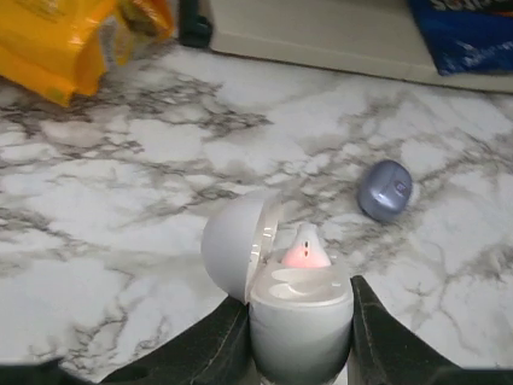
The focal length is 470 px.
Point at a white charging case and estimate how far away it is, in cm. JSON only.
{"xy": [301, 307], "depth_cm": 9.7}
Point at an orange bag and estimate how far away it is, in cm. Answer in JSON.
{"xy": [38, 19], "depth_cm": 29.4}
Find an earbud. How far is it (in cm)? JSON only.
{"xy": [305, 252], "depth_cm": 12.9}
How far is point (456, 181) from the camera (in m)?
0.518
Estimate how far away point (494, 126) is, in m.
0.606
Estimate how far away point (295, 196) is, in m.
0.406
